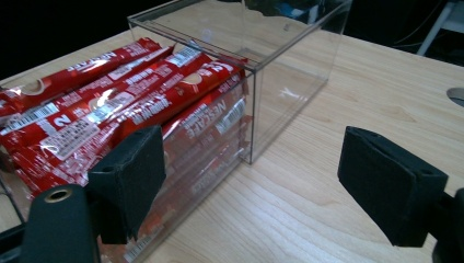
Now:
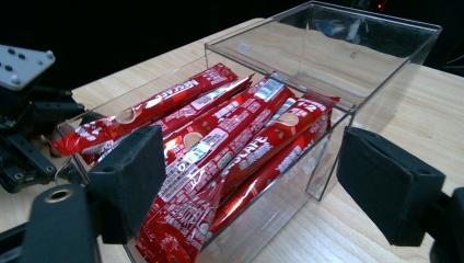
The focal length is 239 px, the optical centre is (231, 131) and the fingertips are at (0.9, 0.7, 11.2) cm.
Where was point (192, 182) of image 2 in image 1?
[91, 141]
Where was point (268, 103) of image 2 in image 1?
[181, 68]
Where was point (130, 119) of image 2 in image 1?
[38, 91]
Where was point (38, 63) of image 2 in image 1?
out of view
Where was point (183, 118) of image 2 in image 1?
[97, 88]
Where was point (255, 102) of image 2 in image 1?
[166, 67]
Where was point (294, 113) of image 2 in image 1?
[199, 73]
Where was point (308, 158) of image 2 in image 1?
[218, 116]
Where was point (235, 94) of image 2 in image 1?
[153, 63]
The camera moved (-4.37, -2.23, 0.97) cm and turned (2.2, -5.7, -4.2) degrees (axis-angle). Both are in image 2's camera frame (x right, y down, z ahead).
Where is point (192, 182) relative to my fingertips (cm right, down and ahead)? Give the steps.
Match in image 1: (91, 141)
Lens distortion: small
Without the rotation = (91, 141) rotated by (-2.2, 5.7, 4.2) degrees = (120, 141)
Disparity in x = 120 - 192 = -72 px
Pixels from centre = 120 - 231 = -111 px
Depth = (focal length * move right - pixels from centre * move ahead) / disparity = (239 * (-4.37) - (-111) * 0.97) / (-72) = (-1044.43 - (-107.67)) / (-72) = -936.76 / (-72) = 13.0 cm
Right of the camera = (x - centre x) * depth / focal length = (192 - 231) * 13.0 / 239 = -2.1 cm
Down from the camera = (y - centre y) * depth / focal length = (182 - 131) * 13.0 / 239 = 2.8 cm
From the fingertips = (right, down, depth) - fingertips = (-2.1, 2.8, 13.0) - (0.9, 0.7, 11.2) = (-3.0, 2.1, 1.8) cm
If I closed now, would that point be between the fingertips? no
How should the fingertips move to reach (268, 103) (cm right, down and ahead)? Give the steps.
Match in image 1: (181, 68)
Lens distortion: small
Without the rotation = (181, 68) rotated by (-2.2, 5.7, 4.2) degrees = (210, 76)
Disparity in x = 210 - 268 = -58 px
Pixels from centre = 210 - 231 = -21 px
Depth = (focal length * move right - pixels from centre * move ahead) / disparity = (239 * (-4.37) - (-21) * 0.97) / (-58) = (-1044.43 - (-20.37)) / (-58) = -1024.06 / (-58) = 17.7 cm
Right of the camera = (x - centre x) * depth / focal length = (268 - 231) * 17.7 / 239 = 2.7 cm
Down from the camera = (y - centre y) * depth / focal length = (103 - 131) * 17.7 / 239 = -2.1 cm
From the fingertips = (right, down, depth) - fingertips = (2.7, -2.1, 17.7) - (0.9, 0.7, 11.2) = (1.8, -2.8, 6.5) cm
If I closed now, would that point be between the fingertips? no
